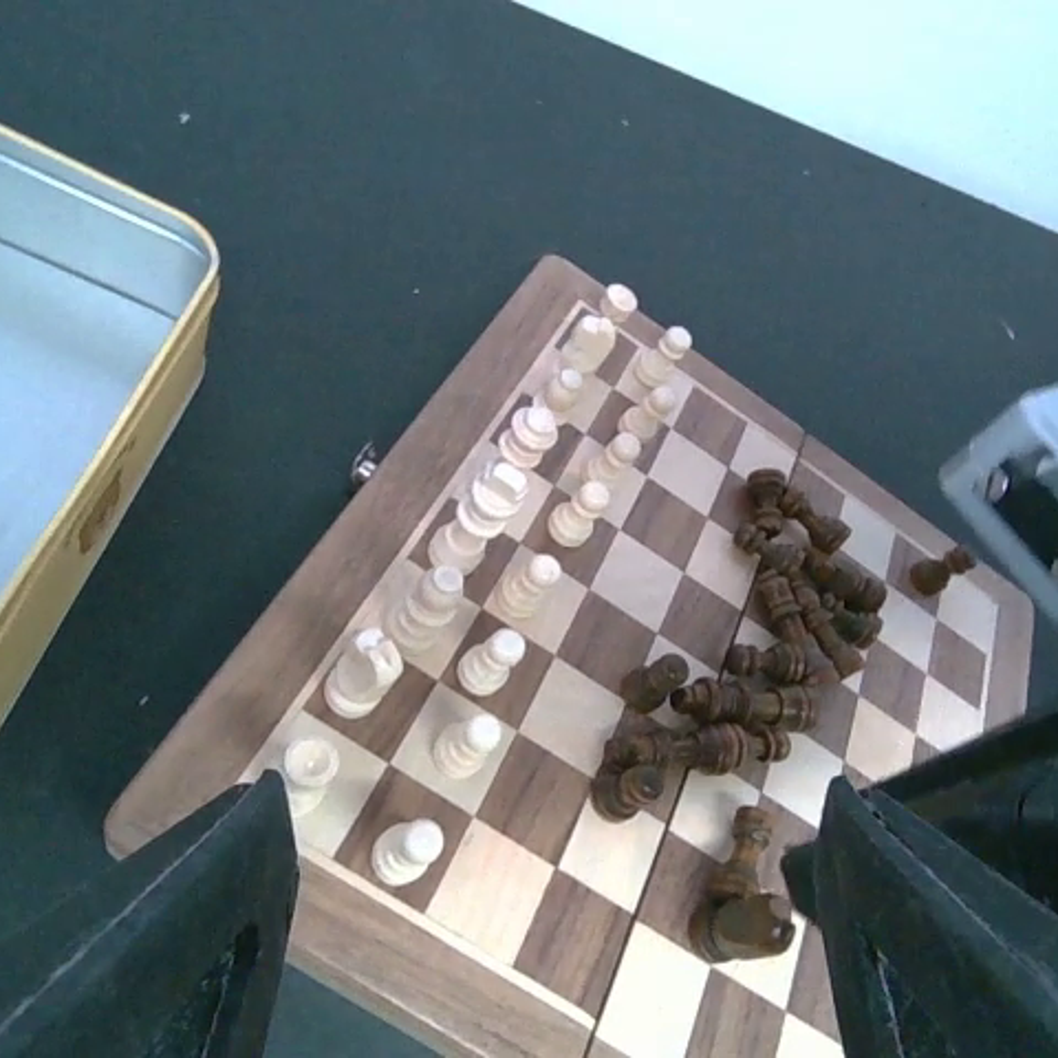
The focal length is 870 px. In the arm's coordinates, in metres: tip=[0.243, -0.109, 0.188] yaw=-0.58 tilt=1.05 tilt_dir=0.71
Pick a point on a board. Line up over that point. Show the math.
Board: pixel (538, 942)
Going straight down, the gripper lands at: (293, 950)
Offset right in the picture ~ 0.068 m
Offset up in the picture ~ 0.005 m
Picture right, in the arm's axes = (cos(yaw), sin(yaw)) = (cos(-0.58), sin(-0.58)) = (0.836, -0.548)
Picture up, in the arm's axes = (-sin(yaw), cos(yaw)) = (0.548, 0.836)
Move = offset right * picture right + offset up * picture up = 0.068 * (0.836, -0.548) + 0.005 * (0.548, 0.836) = (0.060, -0.033) m
Goal = tip + move = (0.243, -0.109) + (0.060, -0.033) = (0.303, -0.142) m
Distance to move = sqrt(0.060**2 + (-0.033)**2) = 0.068 m
Already lined up (within 0.02 m)? 0.068 >= 0.02, so no
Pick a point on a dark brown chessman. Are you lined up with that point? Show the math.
Dark brown chessman: pixel (931, 574)
Going straight down, the gripper lands at: (293, 950)
Offset right in the picture ~ 0.249 m
Offset up in the picture ~ 0.161 m
Picture right, in the arm's axes = (cos(yaw), sin(yaw)) = (cos(-0.58), sin(-0.58)) = (0.836, -0.548)
Picture up, in the arm's axes = (-sin(yaw), cos(yaw)) = (0.548, 0.836)
Move = offset right * picture right + offset up * picture up = 0.249 * (0.836, -0.548) + 0.161 * (0.548, 0.836) = (0.296, -0.002) m
Goal = tip + move = (0.243, -0.109) + (0.296, -0.002) = (0.539, -0.111) m
Distance to move = sqrt(0.296**2 + (-0.002)**2) = 0.296 m
Lined up (within 0.02 m)? 0.296 >= 0.02, so no
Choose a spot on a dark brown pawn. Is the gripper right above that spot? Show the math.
Dark brown pawn: pixel (651, 682)
Going straight down, the gripper lands at: (293, 950)
Offset right in the picture ~ 0.099 m
Offset up in the picture ~ 0.083 m
Picture right, in the arm's axes = (cos(yaw), sin(yaw)) = (cos(-0.58), sin(-0.58)) = (0.836, -0.548)
Picture up, in the arm's axes = (-sin(yaw), cos(yaw)) = (0.548, 0.836)
Move = offset right * picture right + offset up * picture up = 0.099 * (0.836, -0.548) + 0.083 * (0.548, 0.836) = (0.128, 0.015) m
Goal = tip + move = (0.243, -0.109) + (0.128, 0.015) = (0.371, -0.094) m
Distance to move = sqrt(0.128**2 + 0.015**2) = 0.129 m
Lined up (within 0.02 m)? 0.129 >= 0.02, so no
